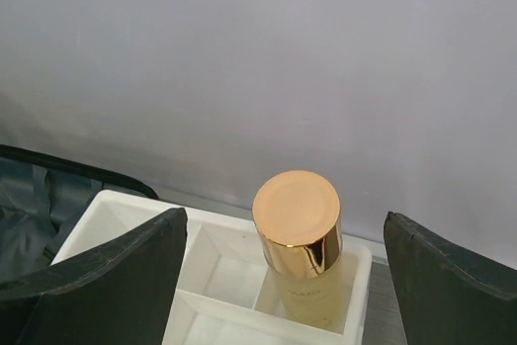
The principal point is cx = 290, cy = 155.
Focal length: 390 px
[request] Using a camera-centered coordinate system with x forward, y right, z up, where is the bottle, in centimeters?
[reply] (17.7, 0.3, -2.5)
